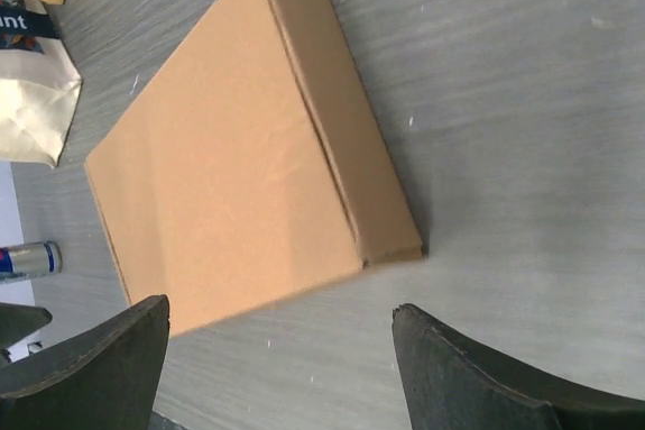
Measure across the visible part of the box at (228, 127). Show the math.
True size ~ 18.0 cm
Edges: (196, 24), (282, 298)
Size in the image = sqrt((282 - 196)**2 + (298 - 24)**2) = 287 px
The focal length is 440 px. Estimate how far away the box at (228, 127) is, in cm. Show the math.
Depth = focal length * true size / size in the image = 440 * 18.0 / 287 = 27.6 cm
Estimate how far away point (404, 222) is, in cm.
25.0
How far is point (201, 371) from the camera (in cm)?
45.2
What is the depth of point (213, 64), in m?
0.27
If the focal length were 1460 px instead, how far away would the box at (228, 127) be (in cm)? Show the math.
Depth = focal length * true size / size in the image = 1460 * 18.0 / 287 = 91.6 cm
